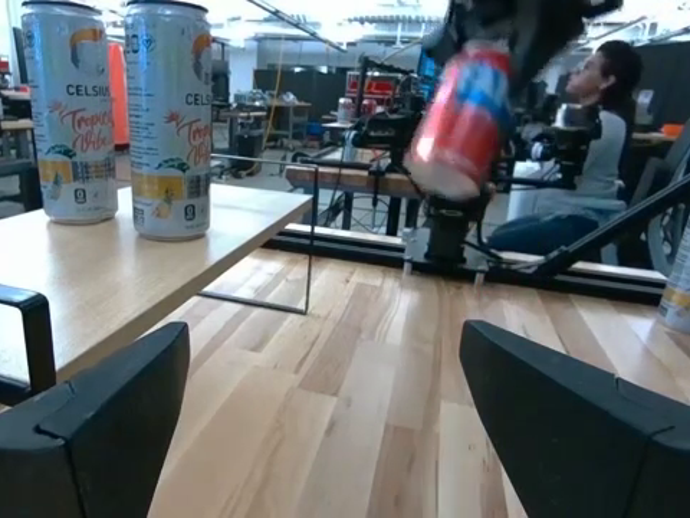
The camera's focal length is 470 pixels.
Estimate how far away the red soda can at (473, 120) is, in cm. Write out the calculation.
True size ≈ 6.3 cm
Edge pixels: (432, 104), (501, 132)
Size in the image = √((501 - 432)² + (132 - 104)²) = 74 px
Depth = focal length × true size / size in the image = 470 × 6.3 / 74 = 40.0 cm
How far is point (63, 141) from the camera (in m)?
0.340
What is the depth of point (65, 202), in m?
0.357
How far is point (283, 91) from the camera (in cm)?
411.9
